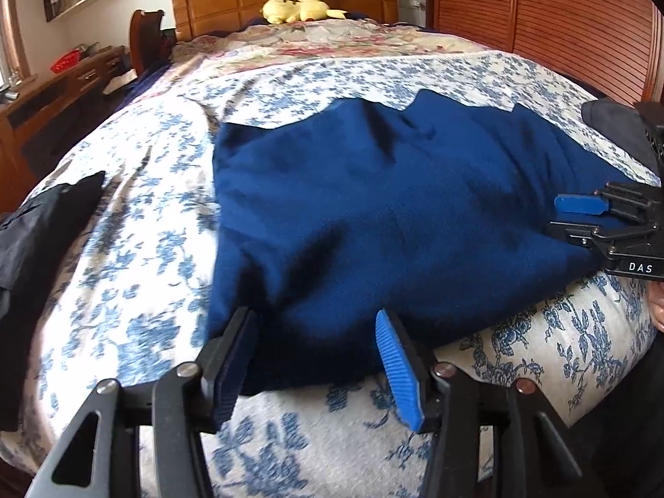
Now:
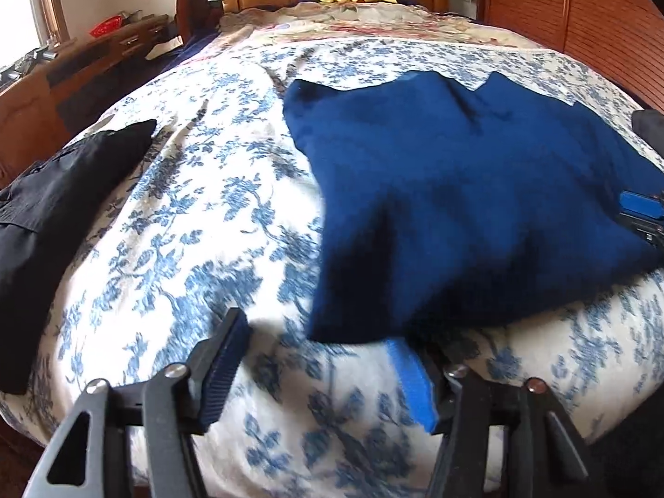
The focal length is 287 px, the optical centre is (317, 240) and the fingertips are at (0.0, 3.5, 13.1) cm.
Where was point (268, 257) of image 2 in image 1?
[186, 308]
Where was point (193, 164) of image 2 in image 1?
[136, 218]
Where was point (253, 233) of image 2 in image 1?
[178, 285]
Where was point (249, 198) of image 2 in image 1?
[176, 252]
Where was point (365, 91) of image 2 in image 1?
[290, 127]
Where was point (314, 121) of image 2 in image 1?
[237, 168]
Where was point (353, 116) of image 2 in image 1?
[275, 157]
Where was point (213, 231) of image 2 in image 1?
[148, 285]
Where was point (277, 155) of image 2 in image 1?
[204, 205]
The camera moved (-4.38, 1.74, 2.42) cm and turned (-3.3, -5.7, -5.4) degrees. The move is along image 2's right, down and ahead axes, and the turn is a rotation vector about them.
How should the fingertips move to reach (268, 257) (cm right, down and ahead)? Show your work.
Same point in image 1: (186, 308)
Lens distortion: too large to triangulate
Depth ≈ 15.0 cm
Right of the camera = (x − centre x) × depth / focal length = (268 − 317) × 15.0 / 287 = -2.6 cm
Down from the camera = (y − centre y) × depth / focal length = (257 − 240) × 15.0 / 287 = 0.9 cm
From the fingertips = (right, down, depth) − fingertips = (-2.6, 0.9, 15.0) − (0.0, 3.5, 13.1) = (-2.6, -2.6, 1.9) cm
Is that point where the fingertips would close? no
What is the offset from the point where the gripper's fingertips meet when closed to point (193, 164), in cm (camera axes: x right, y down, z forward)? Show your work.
Same point in image 1: (136, 218)
Lens distortion: significant, but it mostly cancels in the depth
With the camera's turn undone = (136, 218) rotated by (3.3, 5.7, 5.4) degrees = (176, 188)
Parallax in y = 188 − 164 = 24 px
Pixels from centre = 188 − 240 = -52 px
Depth = (focal length × move down − pixels from centre × move ahead) / parallax = (287 × 1.74 − (-52) × 2.42) / 24 = (499.38 − (-125.84)) / 24 = 625.22 / 24 = 26.1 cm
Right of the camera ≈ -12.3 cm
Down from the camera ≈ -7.6 cm
From the fingertips = (right, down, depth) − fingertips = (-12.3, -7.6, 26.1) − (0.0, 3.5, 13.1) = (-12.3, -11.1, 13.0) cm
Is that point where the fingertips would close? no
